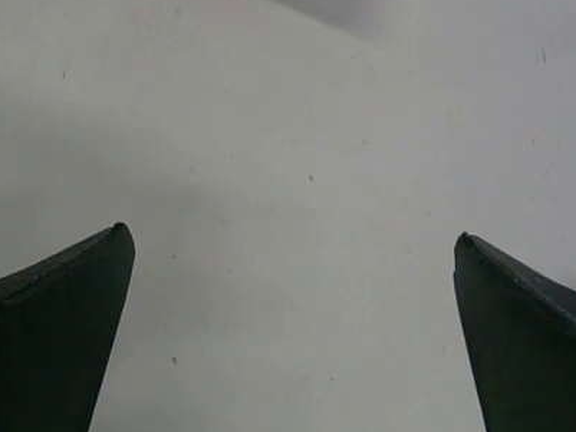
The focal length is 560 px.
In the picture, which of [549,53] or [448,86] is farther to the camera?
[549,53]

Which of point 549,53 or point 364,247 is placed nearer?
point 364,247

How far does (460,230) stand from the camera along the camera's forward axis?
0.46 m

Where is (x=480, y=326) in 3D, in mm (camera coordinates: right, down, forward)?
(44, 25, 127)

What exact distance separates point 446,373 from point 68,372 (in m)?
0.36

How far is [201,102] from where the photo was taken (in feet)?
1.04

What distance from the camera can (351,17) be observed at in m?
0.41

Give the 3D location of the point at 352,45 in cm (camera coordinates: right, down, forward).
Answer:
(4.8, -12.8, 41.1)

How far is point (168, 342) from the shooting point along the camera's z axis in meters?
0.28

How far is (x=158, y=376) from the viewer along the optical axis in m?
0.28

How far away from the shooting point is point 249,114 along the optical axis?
0.34 metres

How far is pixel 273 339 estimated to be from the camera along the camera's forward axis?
0.33 metres

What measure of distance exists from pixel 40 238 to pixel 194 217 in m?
0.08

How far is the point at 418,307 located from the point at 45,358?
1.113 ft

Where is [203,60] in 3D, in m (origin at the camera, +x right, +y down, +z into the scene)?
(-0.049, -0.090, 0.322)

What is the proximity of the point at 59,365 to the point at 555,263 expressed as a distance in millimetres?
554

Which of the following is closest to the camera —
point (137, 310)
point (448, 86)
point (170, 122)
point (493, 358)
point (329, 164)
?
point (493, 358)

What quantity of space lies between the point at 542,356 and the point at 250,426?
24.1 cm

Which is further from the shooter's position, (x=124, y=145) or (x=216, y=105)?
(x=216, y=105)

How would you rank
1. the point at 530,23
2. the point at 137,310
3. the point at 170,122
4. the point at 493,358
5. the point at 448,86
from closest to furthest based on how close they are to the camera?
the point at 493,358, the point at 137,310, the point at 170,122, the point at 448,86, the point at 530,23

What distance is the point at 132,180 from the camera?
0.935ft

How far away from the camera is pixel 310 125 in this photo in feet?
1.22

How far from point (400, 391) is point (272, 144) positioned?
18.9cm
